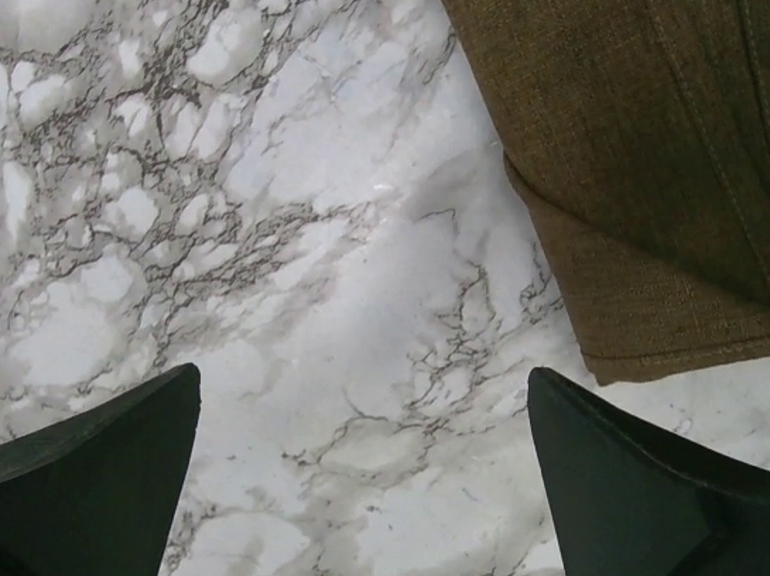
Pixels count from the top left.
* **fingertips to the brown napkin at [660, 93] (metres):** 0.14
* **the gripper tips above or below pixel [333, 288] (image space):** below
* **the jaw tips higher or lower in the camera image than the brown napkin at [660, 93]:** lower
